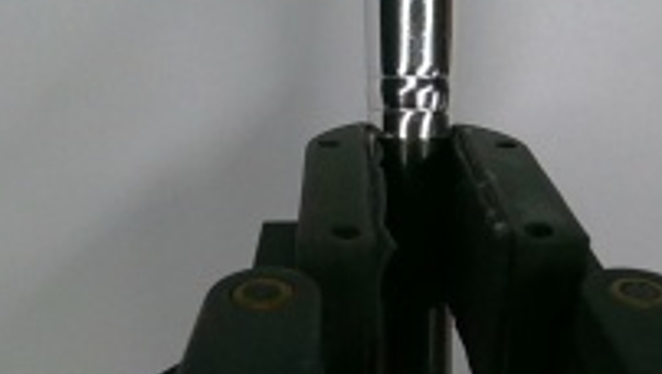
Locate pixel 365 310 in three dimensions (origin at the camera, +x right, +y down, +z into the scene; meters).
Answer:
(0.004, 0.013, 0.078)

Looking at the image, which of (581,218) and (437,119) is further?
(581,218)

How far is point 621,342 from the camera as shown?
0.065 meters

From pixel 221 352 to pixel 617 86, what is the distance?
0.102 m

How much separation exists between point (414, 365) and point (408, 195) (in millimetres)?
24

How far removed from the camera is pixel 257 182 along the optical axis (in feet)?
0.405

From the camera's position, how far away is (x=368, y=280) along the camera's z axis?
0.078 m

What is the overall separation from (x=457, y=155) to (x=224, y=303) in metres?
0.044

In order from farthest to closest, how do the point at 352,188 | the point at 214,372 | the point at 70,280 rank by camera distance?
the point at 70,280, the point at 352,188, the point at 214,372

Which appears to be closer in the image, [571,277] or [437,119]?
[571,277]

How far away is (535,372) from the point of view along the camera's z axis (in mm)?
79

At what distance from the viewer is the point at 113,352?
11.9 centimetres

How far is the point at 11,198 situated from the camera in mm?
117

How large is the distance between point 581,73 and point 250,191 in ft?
0.218

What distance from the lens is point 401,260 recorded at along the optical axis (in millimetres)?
99

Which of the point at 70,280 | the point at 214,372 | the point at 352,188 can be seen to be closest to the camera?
the point at 214,372

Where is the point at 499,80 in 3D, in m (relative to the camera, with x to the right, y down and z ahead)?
(0.032, -0.020, 0.131)

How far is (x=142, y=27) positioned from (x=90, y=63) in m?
0.011

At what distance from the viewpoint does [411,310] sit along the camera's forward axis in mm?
97

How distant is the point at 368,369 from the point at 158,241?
0.177 feet

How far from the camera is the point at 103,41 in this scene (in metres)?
0.120

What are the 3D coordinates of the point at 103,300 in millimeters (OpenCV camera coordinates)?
(-38, 19, 119)
